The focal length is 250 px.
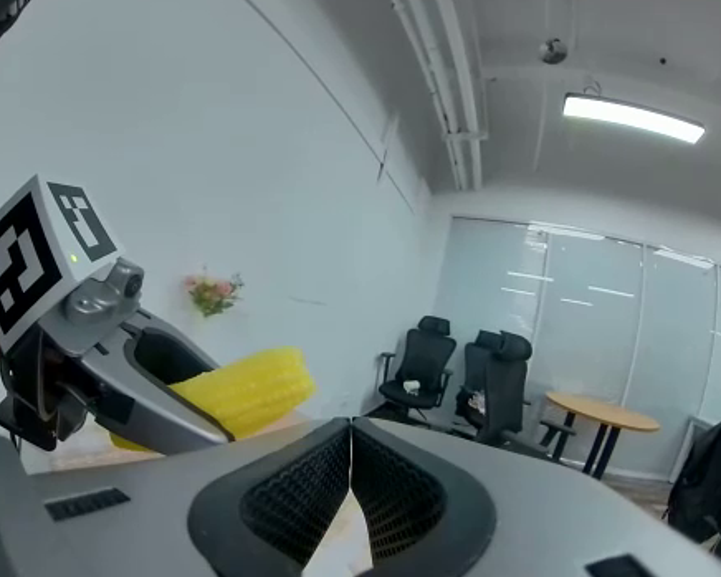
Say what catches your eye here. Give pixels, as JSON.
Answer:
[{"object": "corn cob", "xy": [240, 386]}]

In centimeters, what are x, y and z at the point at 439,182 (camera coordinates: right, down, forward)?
(92.1, -124.9, 273.0)

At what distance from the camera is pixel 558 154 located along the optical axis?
2.175 meters

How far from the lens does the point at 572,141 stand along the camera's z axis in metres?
2.068

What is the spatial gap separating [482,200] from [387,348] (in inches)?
74.81

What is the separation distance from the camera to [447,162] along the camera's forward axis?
2711 mm

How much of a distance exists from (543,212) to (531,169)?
532 mm

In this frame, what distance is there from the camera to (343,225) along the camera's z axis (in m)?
1.434

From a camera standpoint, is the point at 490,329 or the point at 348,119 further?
the point at 490,329

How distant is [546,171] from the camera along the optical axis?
2.240 meters

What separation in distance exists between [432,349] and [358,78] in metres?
2.336

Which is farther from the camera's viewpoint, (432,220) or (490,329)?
(432,220)

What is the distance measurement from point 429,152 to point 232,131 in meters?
2.289

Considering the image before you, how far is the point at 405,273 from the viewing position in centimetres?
238.1

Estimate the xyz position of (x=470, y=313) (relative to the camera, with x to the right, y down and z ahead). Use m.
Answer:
(1.152, 0.258, 2.469)

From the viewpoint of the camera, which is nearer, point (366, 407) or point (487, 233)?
point (366, 407)

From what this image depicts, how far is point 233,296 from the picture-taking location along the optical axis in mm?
776

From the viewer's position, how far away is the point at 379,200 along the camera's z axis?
1.738 metres
